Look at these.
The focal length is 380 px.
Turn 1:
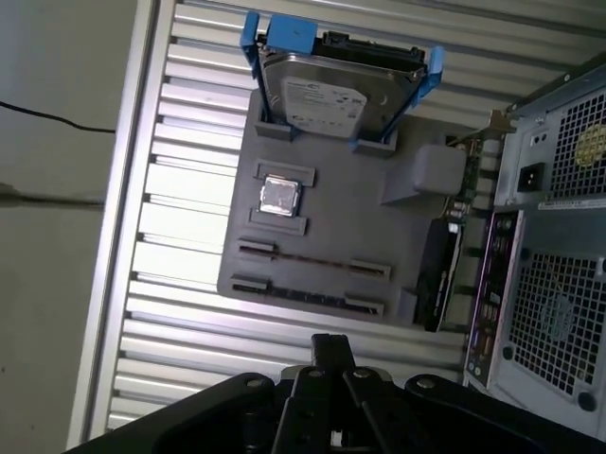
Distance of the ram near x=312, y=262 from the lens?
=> approx. 36 centimeters
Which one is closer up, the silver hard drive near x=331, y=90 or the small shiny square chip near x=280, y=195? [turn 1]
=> the silver hard drive
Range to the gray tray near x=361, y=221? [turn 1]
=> approx. 36 centimeters
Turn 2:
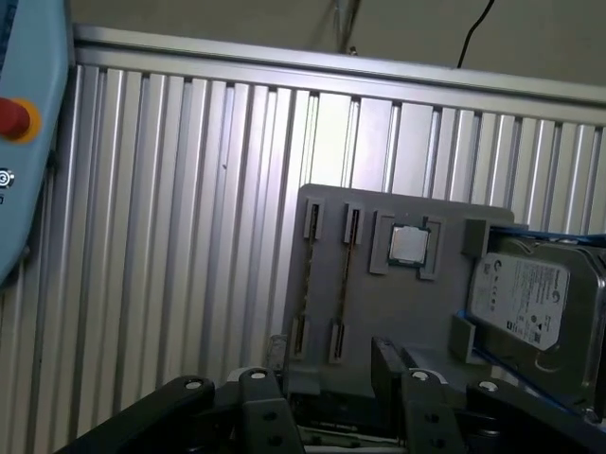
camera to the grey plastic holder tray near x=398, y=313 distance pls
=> approx. 35 centimeters
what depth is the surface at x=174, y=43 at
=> approx. 34 centimeters
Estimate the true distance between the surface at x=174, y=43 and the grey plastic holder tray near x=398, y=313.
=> approx. 33 centimeters
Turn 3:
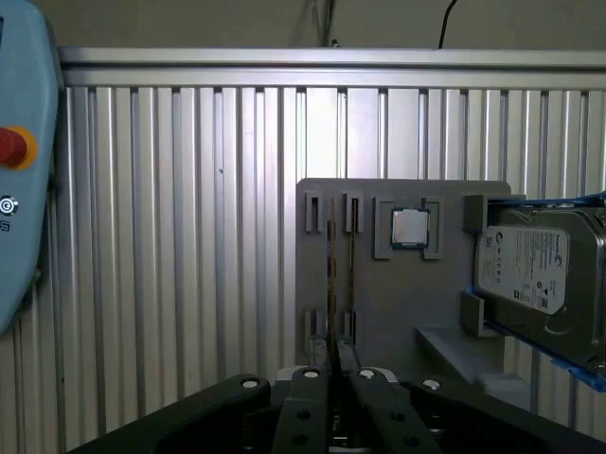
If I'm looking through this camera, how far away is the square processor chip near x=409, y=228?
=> approx. 34 centimeters
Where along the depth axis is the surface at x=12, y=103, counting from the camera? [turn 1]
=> approx. 116 centimeters
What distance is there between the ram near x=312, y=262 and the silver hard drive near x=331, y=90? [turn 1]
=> approx. 17 centimeters
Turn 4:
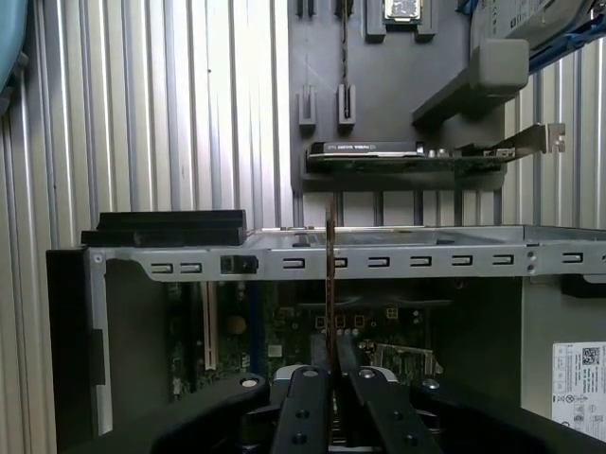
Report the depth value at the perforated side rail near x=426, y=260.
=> approx. 20 centimeters
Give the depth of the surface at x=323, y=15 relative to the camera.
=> approx. 35 centimeters
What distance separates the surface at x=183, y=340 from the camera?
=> approx. 35 centimeters
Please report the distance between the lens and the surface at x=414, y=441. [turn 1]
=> approx. 8 centimeters
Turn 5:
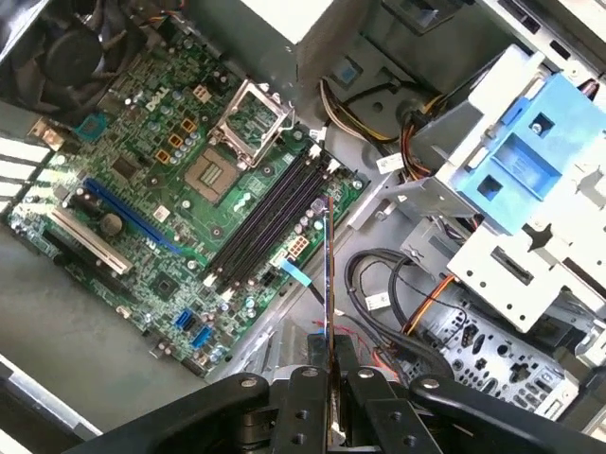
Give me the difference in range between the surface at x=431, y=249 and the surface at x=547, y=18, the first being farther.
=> approx. 11 centimeters
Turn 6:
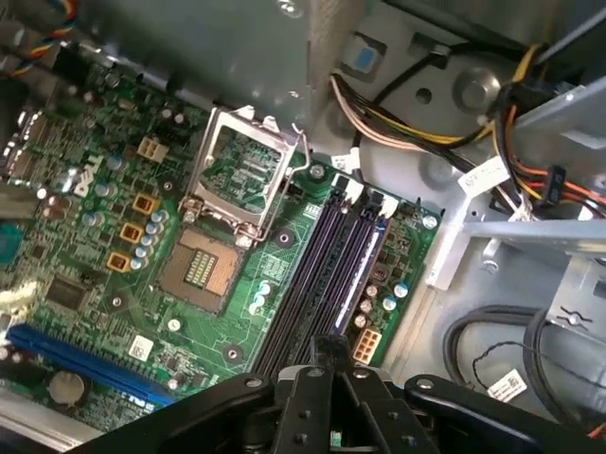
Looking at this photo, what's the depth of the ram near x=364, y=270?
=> approx. 20 centimeters
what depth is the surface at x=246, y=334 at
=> approx. 22 centimeters
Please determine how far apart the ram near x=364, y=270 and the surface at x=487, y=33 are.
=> approx. 16 centimeters
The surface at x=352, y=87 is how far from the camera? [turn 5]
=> approx. 36 centimeters
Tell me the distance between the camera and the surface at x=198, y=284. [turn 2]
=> approx. 36 centimeters
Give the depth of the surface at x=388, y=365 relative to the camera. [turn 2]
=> approx. 12 centimeters
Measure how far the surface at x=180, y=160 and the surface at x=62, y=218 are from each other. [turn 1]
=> approx. 100 centimeters
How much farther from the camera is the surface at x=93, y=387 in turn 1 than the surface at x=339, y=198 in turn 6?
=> 17 centimeters
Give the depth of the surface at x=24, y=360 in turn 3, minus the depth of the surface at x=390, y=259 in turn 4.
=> 17 centimeters
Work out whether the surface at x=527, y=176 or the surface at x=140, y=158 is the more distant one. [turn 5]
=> the surface at x=140, y=158
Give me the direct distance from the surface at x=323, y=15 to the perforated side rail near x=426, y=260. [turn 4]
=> approx. 27 centimeters
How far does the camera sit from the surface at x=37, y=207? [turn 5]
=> approx. 35 centimeters
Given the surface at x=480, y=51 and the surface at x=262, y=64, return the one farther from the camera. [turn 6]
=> the surface at x=480, y=51
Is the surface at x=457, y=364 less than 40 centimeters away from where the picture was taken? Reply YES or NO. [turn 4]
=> YES
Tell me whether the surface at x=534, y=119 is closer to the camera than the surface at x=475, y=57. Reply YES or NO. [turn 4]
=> NO
